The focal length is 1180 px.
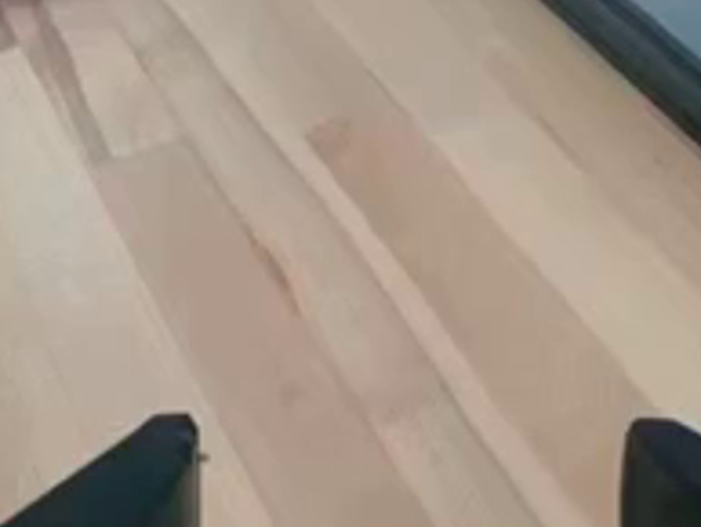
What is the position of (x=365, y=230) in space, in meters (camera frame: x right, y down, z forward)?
(0.005, -0.013, 0.493)

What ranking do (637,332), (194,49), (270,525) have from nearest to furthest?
1. (270,525)
2. (637,332)
3. (194,49)

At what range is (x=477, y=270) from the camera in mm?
474

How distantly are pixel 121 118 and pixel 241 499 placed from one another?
21.6 centimetres

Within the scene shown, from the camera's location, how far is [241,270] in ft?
1.57

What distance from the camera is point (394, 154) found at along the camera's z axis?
52.3 cm

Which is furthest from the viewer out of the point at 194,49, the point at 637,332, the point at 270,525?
the point at 194,49

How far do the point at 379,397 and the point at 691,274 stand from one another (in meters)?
0.14

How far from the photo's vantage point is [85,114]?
1.806 ft

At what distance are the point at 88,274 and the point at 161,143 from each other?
82 millimetres

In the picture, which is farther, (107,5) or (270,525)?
(107,5)

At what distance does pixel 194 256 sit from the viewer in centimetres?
48.7

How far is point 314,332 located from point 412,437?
61 millimetres

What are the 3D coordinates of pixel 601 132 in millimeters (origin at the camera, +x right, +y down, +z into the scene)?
(110, -57, 526)

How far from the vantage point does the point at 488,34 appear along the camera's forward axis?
22.70 inches

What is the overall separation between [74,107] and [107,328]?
141mm

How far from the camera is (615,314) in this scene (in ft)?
1.50

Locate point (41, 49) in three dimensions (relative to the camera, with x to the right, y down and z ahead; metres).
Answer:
(-0.155, -0.107, 0.587)

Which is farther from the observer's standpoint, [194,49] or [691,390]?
[194,49]

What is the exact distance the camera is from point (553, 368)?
0.44 metres

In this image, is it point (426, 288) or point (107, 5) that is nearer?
point (426, 288)

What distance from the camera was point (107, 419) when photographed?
0.43 meters

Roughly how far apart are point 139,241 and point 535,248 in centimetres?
16.4
